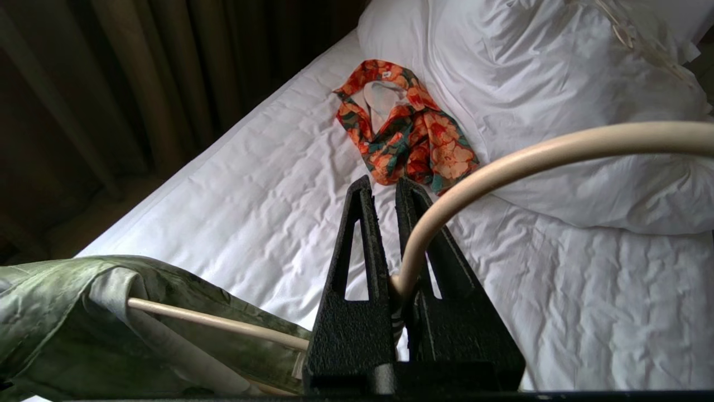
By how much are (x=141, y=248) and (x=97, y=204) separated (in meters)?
1.07

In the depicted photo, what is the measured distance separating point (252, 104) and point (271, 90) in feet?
0.45

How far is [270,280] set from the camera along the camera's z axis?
0.68m

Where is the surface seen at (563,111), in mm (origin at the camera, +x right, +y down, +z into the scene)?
(418, -186, 731)

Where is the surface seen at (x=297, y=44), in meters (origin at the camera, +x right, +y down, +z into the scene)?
(-0.310, -0.810, 1.835)

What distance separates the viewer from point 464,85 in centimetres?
83.7

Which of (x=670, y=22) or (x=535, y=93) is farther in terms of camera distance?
(x=670, y=22)

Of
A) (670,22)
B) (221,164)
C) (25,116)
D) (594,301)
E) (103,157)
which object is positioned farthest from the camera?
(103,157)

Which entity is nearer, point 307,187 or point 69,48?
point 307,187

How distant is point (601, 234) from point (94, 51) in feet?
5.55

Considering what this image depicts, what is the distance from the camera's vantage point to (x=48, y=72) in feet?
3.92

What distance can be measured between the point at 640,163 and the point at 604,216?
0.416 feet

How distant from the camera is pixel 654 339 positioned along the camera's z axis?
676 millimetres

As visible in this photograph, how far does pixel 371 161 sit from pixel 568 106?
1.404ft

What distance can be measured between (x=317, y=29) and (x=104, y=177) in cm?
124.4

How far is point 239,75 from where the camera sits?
159.3cm

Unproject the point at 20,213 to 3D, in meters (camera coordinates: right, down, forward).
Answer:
(-1.212, 0.036, 1.285)

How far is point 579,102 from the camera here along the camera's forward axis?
0.72 meters

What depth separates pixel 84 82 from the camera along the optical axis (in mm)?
1300

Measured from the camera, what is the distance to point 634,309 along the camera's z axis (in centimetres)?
71.2

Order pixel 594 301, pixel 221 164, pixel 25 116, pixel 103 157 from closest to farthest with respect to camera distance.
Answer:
pixel 594 301 < pixel 221 164 < pixel 25 116 < pixel 103 157

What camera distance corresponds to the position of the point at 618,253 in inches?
31.20

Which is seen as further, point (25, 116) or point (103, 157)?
point (103, 157)
